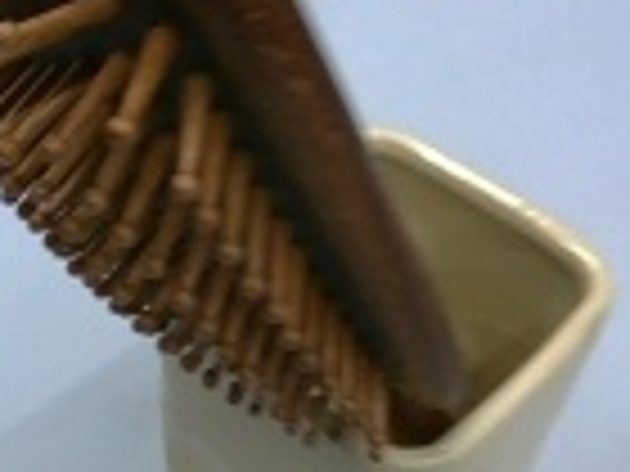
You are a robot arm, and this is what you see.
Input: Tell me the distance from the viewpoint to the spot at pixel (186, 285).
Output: It's about 13.2 cm away.
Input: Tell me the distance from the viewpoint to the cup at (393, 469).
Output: It's about 18.5 cm away.
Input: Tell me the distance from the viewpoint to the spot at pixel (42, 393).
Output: It's about 31.1 cm away.
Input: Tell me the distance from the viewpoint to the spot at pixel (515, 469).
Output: It's about 23.7 cm away.
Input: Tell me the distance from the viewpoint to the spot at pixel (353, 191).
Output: It's about 13.3 cm away.
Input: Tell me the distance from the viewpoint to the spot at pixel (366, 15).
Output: It's about 47.2 cm away.
